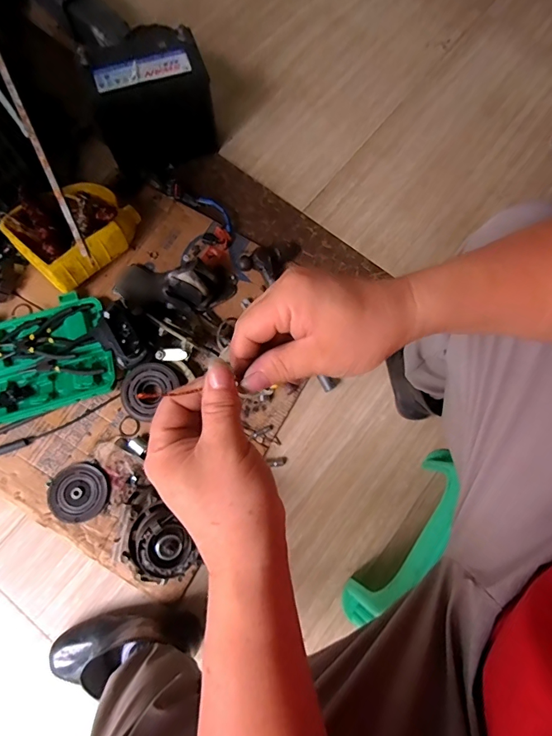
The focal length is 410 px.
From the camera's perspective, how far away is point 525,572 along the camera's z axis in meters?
0.358

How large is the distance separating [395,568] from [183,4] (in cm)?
143.7

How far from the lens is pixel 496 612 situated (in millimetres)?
352

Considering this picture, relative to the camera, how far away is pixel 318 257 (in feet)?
2.984

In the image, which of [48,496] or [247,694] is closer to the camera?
[247,694]

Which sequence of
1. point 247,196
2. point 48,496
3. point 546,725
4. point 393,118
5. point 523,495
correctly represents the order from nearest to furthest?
point 546,725 → point 523,495 → point 48,496 → point 247,196 → point 393,118

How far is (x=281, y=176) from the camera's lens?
94.6 centimetres

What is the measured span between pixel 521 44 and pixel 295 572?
138.0cm

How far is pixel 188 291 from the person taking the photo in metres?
0.816

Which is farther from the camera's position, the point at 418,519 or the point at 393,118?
the point at 393,118

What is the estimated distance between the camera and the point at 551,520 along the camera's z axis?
15.33 inches

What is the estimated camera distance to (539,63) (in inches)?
41.90

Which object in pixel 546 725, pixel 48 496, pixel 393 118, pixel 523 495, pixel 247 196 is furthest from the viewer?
pixel 393 118

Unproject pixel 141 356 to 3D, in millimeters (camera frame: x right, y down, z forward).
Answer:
(-253, -22, 771)

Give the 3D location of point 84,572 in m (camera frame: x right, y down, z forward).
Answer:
(-0.344, 0.367, 0.735)

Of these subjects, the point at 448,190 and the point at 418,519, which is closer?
the point at 418,519

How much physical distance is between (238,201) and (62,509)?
28.92 inches

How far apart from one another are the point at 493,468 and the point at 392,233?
0.654 meters

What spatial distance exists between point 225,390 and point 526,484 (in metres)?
0.339

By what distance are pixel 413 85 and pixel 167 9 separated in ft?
2.235

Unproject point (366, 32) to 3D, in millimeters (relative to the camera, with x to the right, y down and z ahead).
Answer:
(247, -918, 1119)

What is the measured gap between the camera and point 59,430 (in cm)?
79.4

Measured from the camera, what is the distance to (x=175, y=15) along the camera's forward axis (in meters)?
1.098
